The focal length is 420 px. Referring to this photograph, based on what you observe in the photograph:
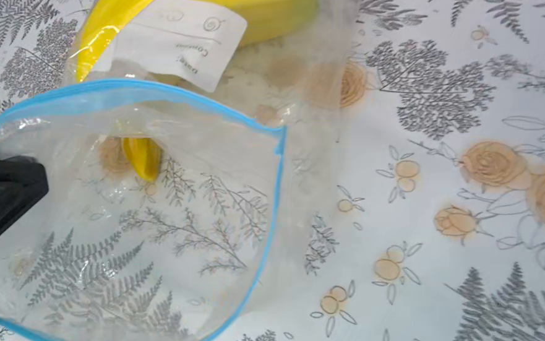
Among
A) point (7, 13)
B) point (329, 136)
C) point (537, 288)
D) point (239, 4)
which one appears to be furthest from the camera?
point (7, 13)

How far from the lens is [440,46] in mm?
318

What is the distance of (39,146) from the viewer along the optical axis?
175 millimetres

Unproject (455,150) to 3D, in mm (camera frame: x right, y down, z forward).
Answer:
(104, -10, 281)

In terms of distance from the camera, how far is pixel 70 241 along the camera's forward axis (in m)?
0.301

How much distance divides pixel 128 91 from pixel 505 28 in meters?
0.257

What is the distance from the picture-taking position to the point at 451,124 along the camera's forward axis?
28.9 centimetres

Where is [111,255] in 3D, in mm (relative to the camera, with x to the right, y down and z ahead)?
(-119, 59, 289)

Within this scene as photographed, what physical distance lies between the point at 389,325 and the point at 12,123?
0.213 metres

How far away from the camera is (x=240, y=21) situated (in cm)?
23.8

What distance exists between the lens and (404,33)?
329 mm

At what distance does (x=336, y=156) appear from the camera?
29.3 cm

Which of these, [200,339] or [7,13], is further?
[7,13]

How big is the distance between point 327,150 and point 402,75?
7.0 cm

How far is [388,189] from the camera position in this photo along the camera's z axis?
27.7 centimetres

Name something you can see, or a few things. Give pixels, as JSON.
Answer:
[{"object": "clear plastic zip-top bag", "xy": [113, 261]}]

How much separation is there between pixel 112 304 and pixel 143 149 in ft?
0.344

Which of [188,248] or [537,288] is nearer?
[537,288]
